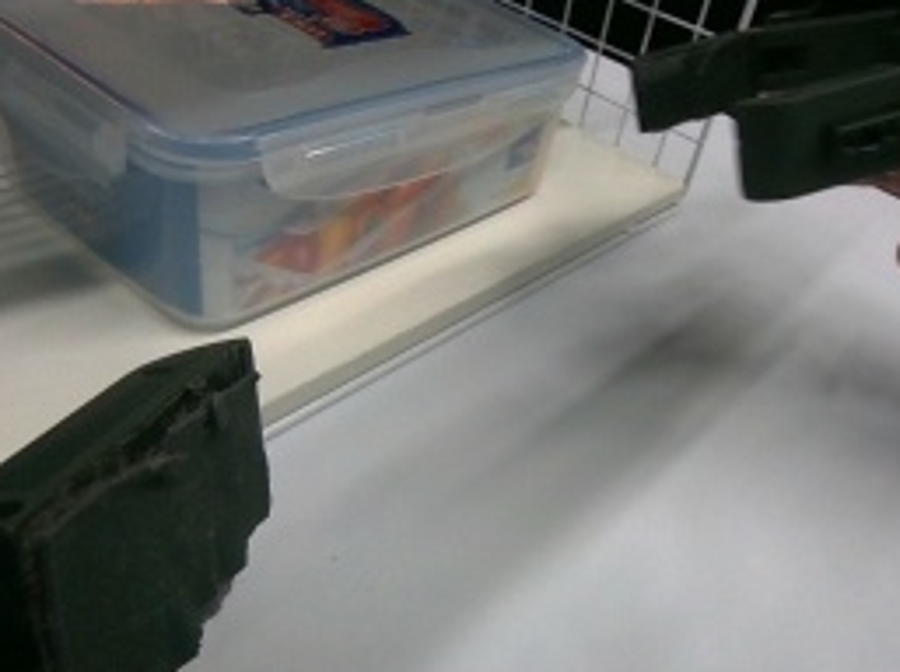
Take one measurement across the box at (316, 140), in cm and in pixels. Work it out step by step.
Actual span: about 19.5 cm
Endpoints: (7, 154), (553, 130)
Apparent span = sqrt((553 - 7)^2 + (154 - 130)^2) = 547 px
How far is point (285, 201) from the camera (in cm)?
22.5
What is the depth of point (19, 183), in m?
0.260
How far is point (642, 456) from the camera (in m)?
0.258
